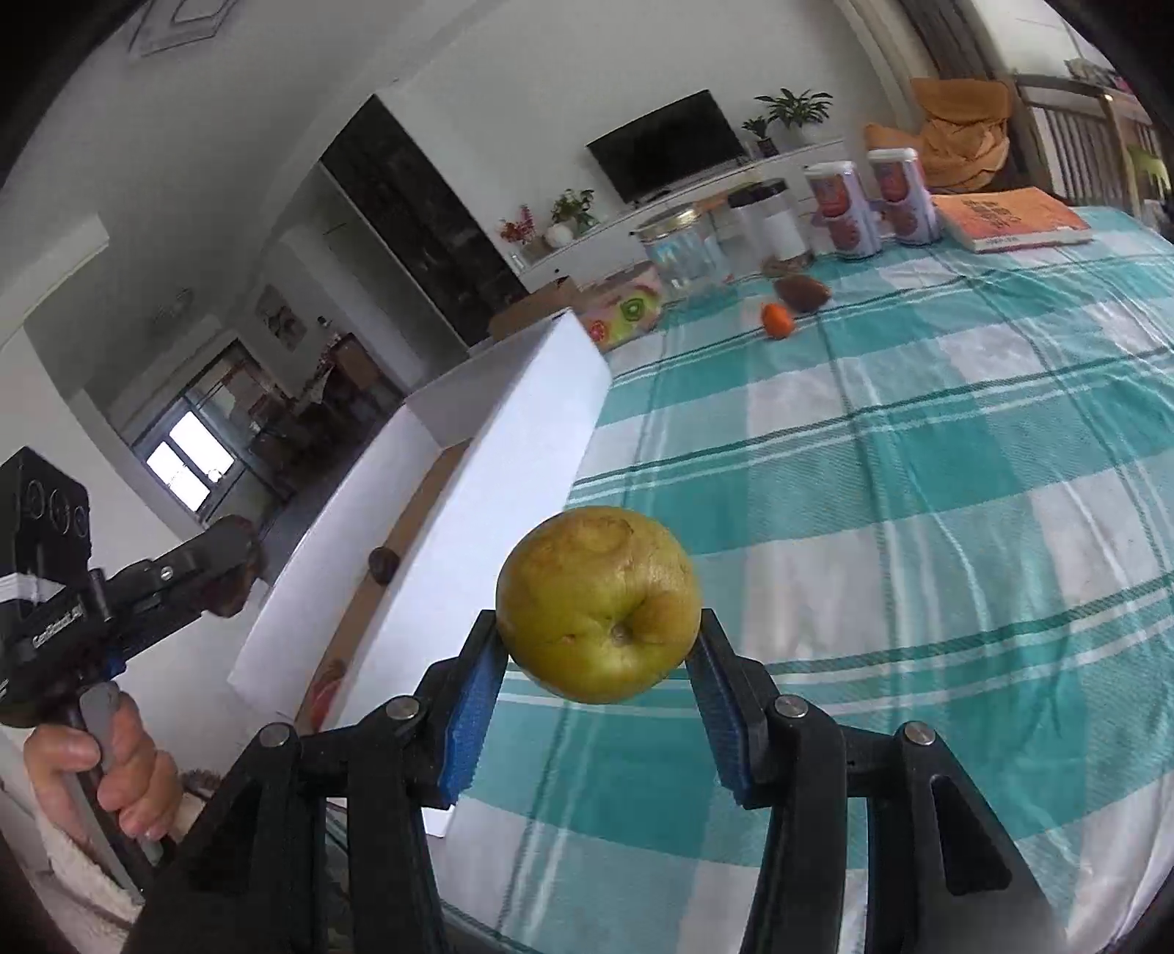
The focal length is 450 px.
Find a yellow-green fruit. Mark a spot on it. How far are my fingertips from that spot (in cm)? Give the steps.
Where the fingertips would meet: at (597, 629), depth ≈ 12.9 cm
Yellow-green fruit: at (596, 591), depth ≈ 9.0 cm
Forward = object depth - fingertip depth = 9.0 - 12.9 = -3.9 cm
Right of the fingertips ≈ -0.1 cm
Down from the fingertips ≈ -1.9 cm
Distance = √(forward² + right² + down²) = √((-3.9)² + (-0.1)² + (-1.9)²) = 4.3 cm
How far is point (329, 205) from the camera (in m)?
2.932
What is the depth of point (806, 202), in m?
1.942
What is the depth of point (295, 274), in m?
3.255
